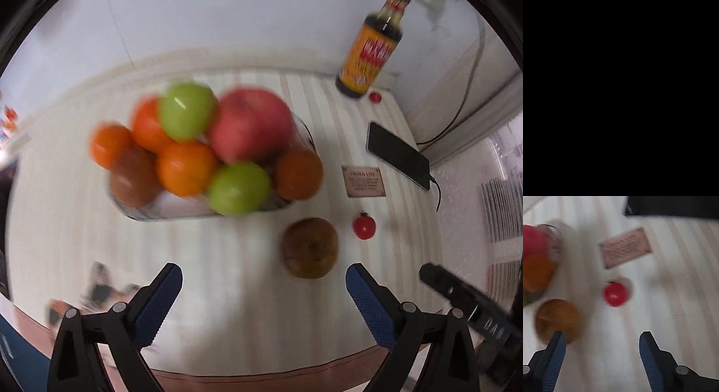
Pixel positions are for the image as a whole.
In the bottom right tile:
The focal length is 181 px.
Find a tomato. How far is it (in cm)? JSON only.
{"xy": [616, 293], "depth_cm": 21.7}
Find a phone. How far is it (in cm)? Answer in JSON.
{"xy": [674, 201], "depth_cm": 22.8}
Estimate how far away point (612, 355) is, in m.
0.224
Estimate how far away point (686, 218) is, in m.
0.222
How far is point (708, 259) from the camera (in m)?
0.198
